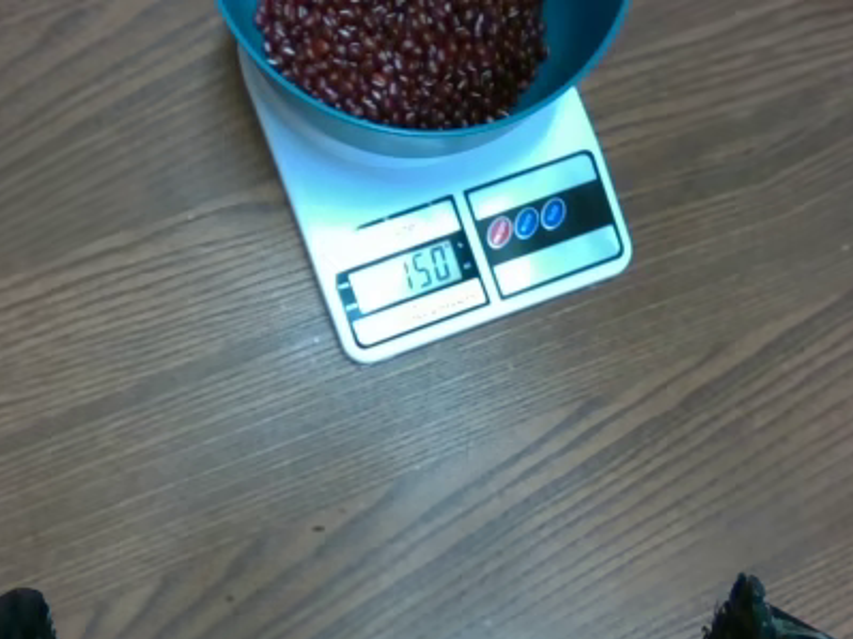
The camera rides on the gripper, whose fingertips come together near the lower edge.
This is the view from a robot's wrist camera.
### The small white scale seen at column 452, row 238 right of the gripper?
Yes

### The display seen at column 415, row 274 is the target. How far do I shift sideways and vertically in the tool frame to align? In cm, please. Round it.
Move 1 centimetre to the right and 3 centimetres down.

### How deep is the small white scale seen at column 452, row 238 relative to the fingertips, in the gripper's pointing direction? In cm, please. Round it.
Approx. 26 centimetres.

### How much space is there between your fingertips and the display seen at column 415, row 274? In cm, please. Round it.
Around 25 centimetres to the display seen at column 415, row 274.

